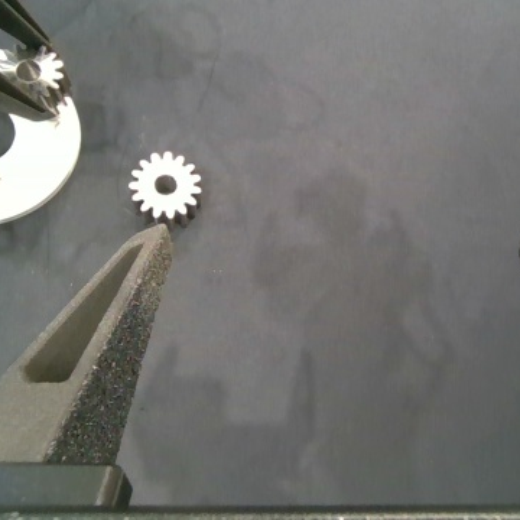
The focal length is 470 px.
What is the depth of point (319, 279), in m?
0.376
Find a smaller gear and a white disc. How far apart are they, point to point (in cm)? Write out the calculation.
Smaller gear: at (31, 67), depth ≈ 32.2 cm
White disc: at (31, 172), depth ≈ 34.2 cm
Offset in the image plane ≈ 7.0 cm
Depth offset = 34.2 - 32.2 = 2.0 cm
Straight-line distance = √(offset in the image plane² + depth offset²) = √(7.0² + 2.0²) = 7.3 cm
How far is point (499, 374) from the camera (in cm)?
39.0
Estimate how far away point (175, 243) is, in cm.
36.0
